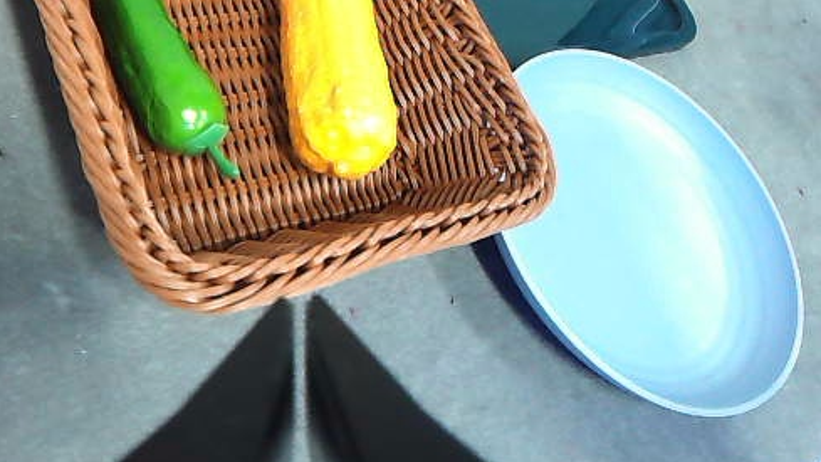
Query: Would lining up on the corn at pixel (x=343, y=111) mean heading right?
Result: yes
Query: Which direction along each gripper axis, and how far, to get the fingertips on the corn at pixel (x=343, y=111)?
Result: 16 millimetres to the right, 28 millimetres down and 185 millimetres forward
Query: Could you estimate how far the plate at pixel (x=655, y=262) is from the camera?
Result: 420 millimetres
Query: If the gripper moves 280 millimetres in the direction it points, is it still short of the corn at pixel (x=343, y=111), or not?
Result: no
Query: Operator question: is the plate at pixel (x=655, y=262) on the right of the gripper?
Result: yes
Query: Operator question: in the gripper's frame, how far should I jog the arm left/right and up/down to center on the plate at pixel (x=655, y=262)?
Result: 193 millimetres to the right and 142 millimetres down
